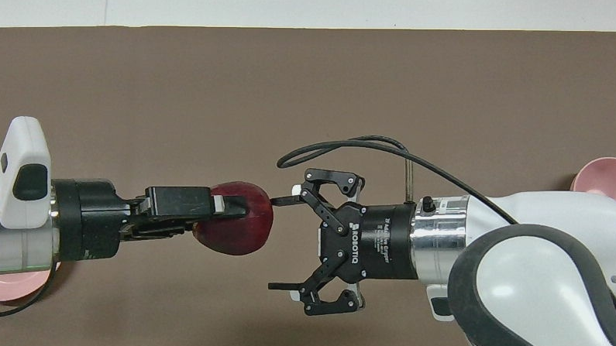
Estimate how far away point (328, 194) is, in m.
0.888
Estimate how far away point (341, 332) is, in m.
0.859
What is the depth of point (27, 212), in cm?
42.7
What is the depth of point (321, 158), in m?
0.895
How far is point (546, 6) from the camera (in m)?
0.942
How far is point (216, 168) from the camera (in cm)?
89.3
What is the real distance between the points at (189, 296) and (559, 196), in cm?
60.1
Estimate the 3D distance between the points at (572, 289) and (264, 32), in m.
0.759
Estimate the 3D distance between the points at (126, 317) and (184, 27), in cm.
50.8
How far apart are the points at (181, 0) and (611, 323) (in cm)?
88.1
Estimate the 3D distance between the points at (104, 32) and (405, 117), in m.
0.543
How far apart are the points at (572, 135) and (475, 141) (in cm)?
16.7
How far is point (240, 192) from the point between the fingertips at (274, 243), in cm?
7.3
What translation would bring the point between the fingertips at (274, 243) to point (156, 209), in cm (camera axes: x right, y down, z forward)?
-9.0, -3.2, -12.8
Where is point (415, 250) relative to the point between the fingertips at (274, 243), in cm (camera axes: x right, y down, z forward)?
14.2, 0.5, -9.2
